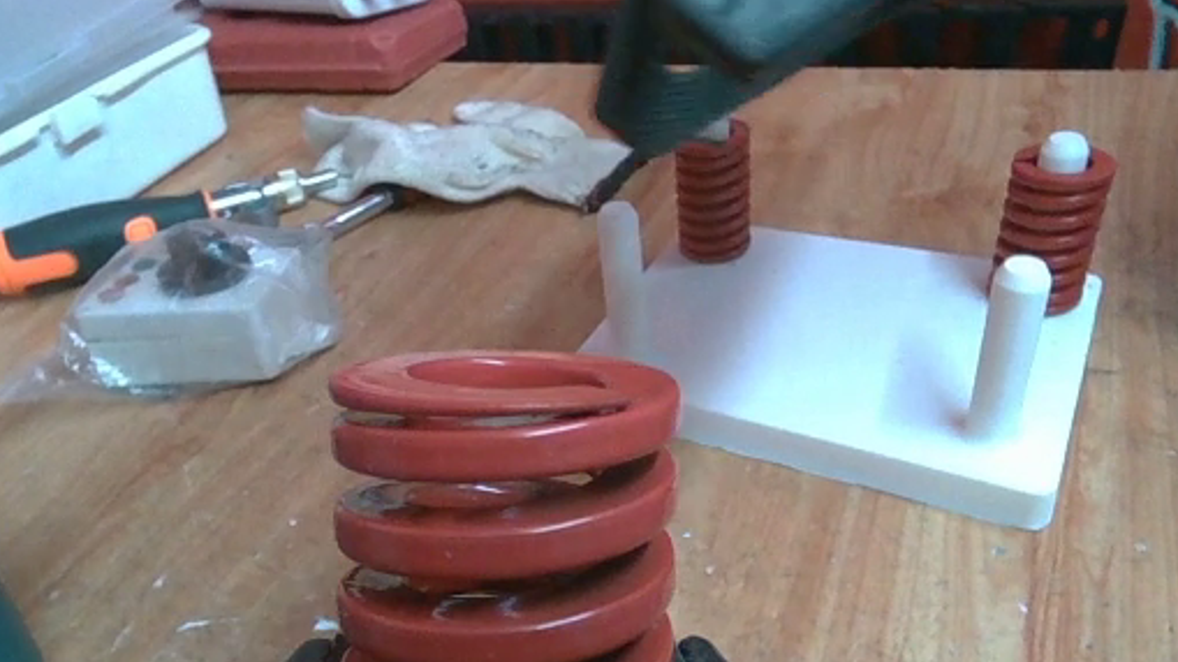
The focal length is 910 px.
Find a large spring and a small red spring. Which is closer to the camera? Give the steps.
Large spring: at (503, 596), depth ≈ 7.3 cm
Small red spring: at (713, 177), depth ≈ 34.9 cm
Depths: 7.3 < 34.9
Answer: large spring
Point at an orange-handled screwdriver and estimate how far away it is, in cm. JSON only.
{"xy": [52, 253], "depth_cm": 45.6}
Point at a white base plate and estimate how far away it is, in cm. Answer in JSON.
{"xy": [822, 352], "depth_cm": 31.3}
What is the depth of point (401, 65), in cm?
63.6
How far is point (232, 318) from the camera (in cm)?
35.9
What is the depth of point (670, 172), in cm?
47.4
